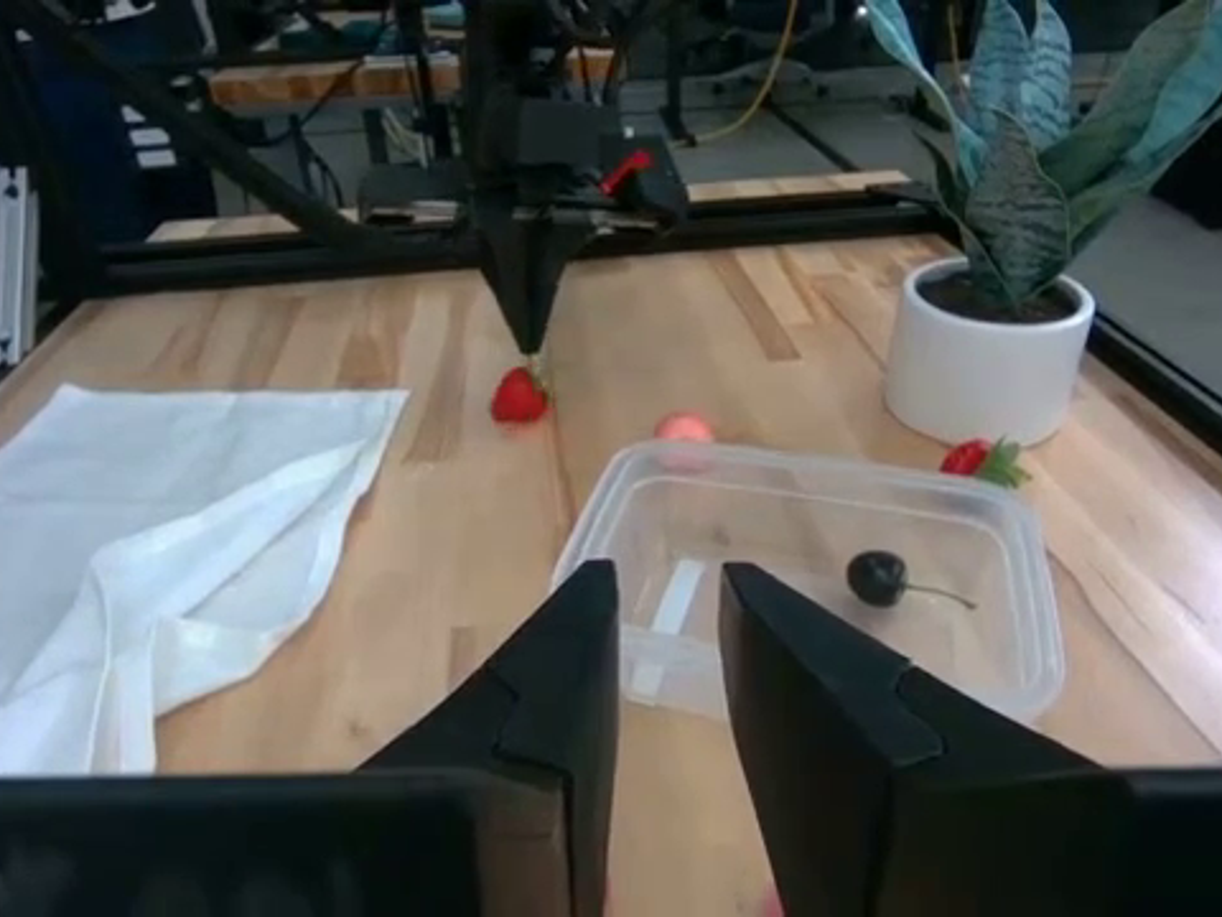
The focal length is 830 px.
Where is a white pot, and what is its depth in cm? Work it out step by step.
Location: (978, 373)
Edges: (891, 338), (1076, 373)
Apparent span = √((1076 − 891)² + (373 − 338)²) = 188 px
Physical span ≈ 9.6 cm
Depth = focal length × physical span / apparent span = 830 × 9.6 / 188 = 42.4 cm
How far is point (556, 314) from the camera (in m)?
0.618
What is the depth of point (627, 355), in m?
0.561
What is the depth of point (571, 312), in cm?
62.2
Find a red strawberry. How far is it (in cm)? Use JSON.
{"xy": [520, 403], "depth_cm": 49.2}
